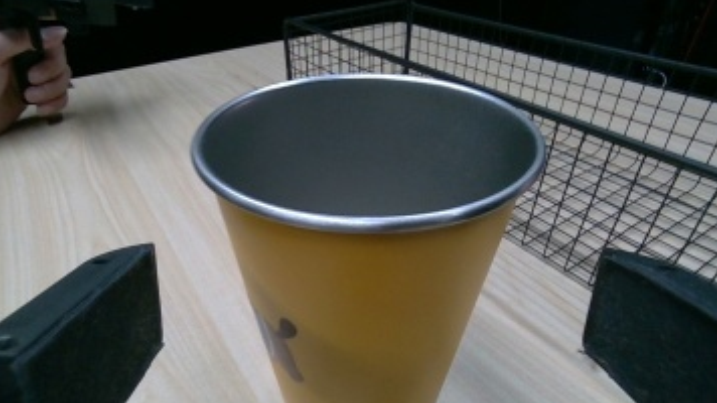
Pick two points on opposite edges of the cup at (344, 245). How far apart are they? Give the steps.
Real size ≈ 7.4 cm
Opposite edges: (201, 180), (475, 304)
Apparent size = √((475 - 201)² + (304 - 180)²) = 301 px
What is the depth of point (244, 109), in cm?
13.1
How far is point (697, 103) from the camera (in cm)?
40.5
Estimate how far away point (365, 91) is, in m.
0.15
